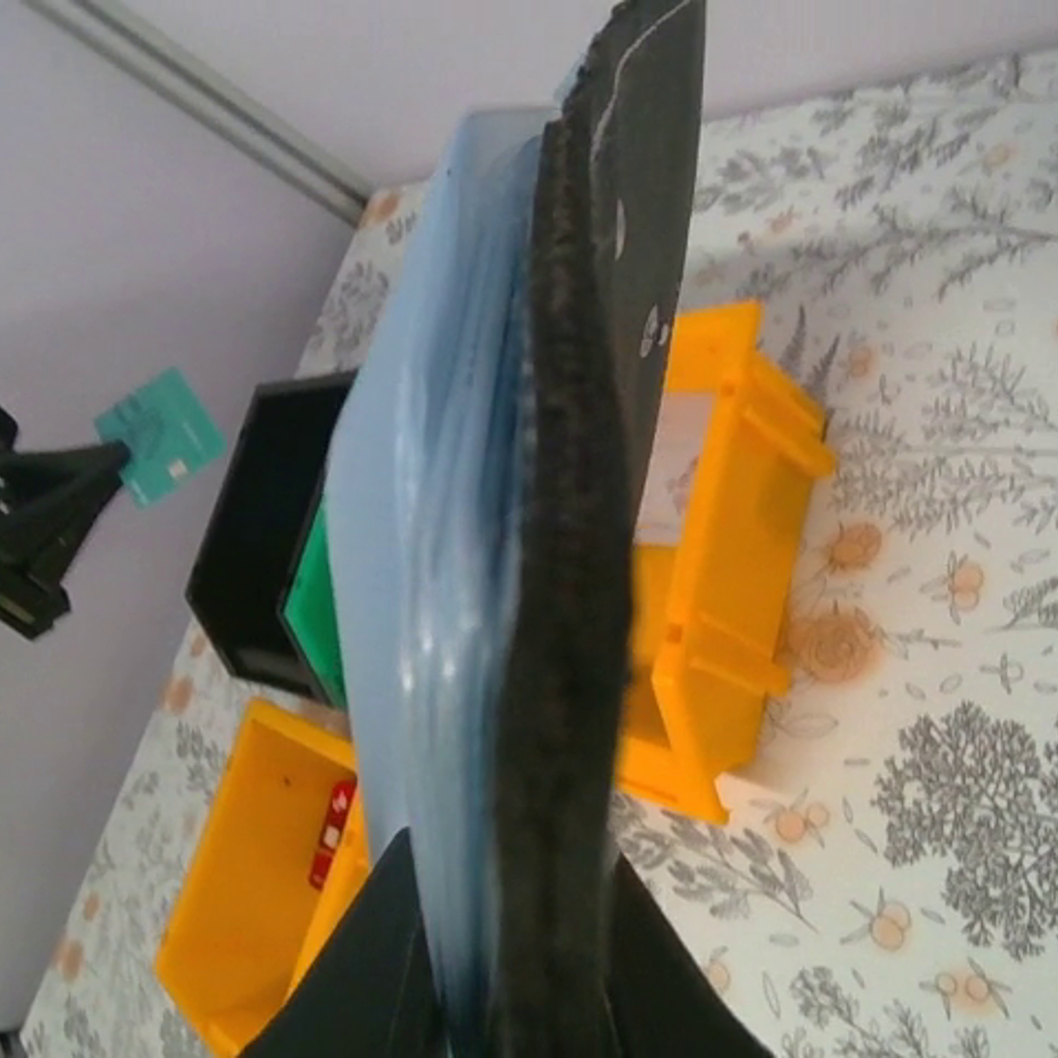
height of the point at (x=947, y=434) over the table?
about 0.0 in
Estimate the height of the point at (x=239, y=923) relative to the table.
about 1.8 in
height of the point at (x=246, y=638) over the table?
about 1.4 in
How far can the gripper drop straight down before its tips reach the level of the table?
about 10.0 in
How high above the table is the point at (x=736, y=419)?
about 2.9 in
